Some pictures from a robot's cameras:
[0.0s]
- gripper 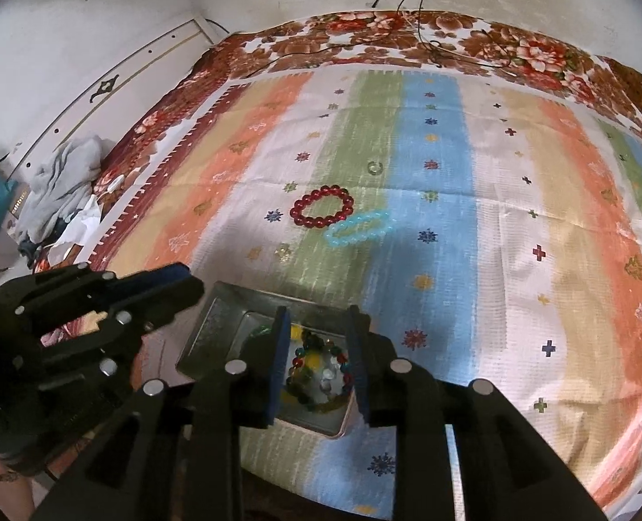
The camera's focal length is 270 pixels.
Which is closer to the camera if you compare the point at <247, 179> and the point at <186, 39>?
The point at <247, 179>
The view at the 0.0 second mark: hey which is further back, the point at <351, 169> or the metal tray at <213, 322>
The point at <351, 169>
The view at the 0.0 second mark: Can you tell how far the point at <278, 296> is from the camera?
8.5 inches
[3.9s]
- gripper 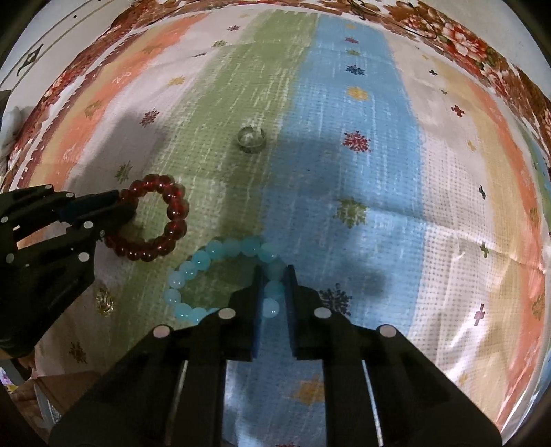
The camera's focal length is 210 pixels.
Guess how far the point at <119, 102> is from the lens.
6.9 inches
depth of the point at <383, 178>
5.4 inches
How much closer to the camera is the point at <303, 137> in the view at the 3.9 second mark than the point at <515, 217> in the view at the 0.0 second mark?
4.7 inches
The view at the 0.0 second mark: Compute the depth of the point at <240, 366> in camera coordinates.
3.2 inches
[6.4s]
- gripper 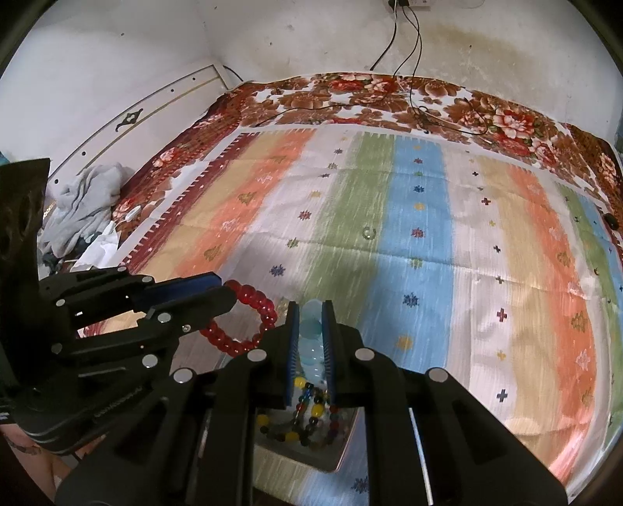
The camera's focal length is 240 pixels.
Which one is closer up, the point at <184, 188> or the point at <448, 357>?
The point at <448, 357>
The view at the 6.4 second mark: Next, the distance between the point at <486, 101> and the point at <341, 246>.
32.9 inches
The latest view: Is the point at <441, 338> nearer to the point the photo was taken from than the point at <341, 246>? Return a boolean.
True
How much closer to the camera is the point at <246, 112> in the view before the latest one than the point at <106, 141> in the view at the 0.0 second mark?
19.0 inches
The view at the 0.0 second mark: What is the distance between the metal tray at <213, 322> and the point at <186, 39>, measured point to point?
49.3 inches
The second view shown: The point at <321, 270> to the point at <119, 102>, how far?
11.2 inches
